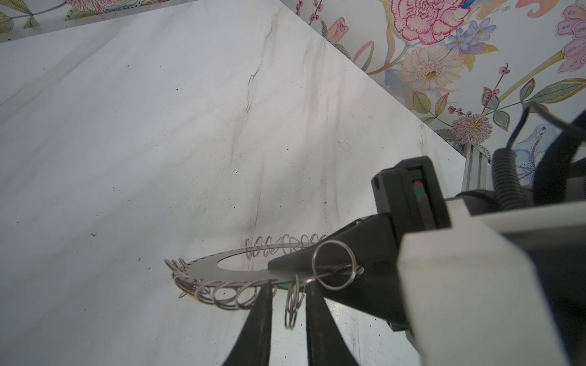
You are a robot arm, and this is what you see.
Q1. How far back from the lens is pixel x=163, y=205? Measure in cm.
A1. Roughly 25.2 centimeters.

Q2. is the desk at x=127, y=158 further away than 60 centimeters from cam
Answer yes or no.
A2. No

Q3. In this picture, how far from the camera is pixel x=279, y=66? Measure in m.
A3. 0.443 meters or so.

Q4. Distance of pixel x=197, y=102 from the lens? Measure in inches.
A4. 13.1 inches from the camera.

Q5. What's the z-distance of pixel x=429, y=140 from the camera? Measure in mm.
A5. The depth is 514 millimeters.

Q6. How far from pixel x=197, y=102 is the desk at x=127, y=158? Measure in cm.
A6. About 13.0 centimeters, straight-line.

